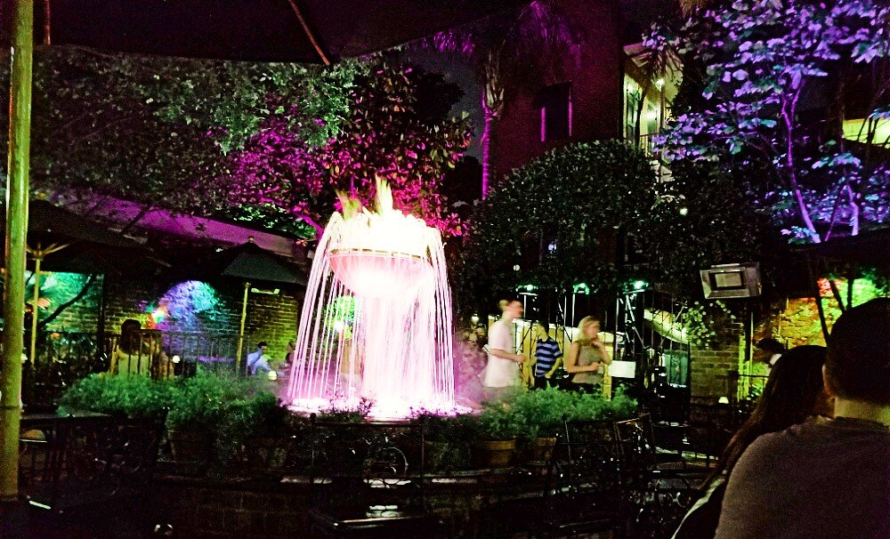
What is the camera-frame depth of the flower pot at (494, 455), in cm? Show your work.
Opposite edges: (478, 447), (515, 447)
Actual span across the line of sight ≈ 31.3 cm
Apparent span = 515 − 478 = 37 px
Focal length ≈ 700 px
Depth = focal length × actual span / apparent span = 700 × 31.3 / 37 = 592.2 cm
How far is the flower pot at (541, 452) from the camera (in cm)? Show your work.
Opposite edges: (542, 437), (542, 465)
Actual span across the line of sight ≈ 24.7 cm
Apparent span = 465 − 437 = 28 px
Depth = focal length × actual span / apparent span = 700 × 24.7 / 28 = 617.5 cm
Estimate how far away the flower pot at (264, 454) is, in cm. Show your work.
Opposite edges: (247, 454), (287, 454)
Actual span across the line of sight ≈ 32.9 cm
Apparent span = 287 − 247 = 40 px
Depth = focal length × actual span / apparent span = 700 × 32.9 / 40 = 575.8 cm
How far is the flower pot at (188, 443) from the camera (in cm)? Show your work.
Opposite edges: (170, 445), (211, 445)
Actual span across the line of sight ≈ 34.7 cm
Apparent span = 211 − 170 = 41 px
Depth = focal length × actual span / apparent span = 700 × 34.7 / 41 = 592.4 cm
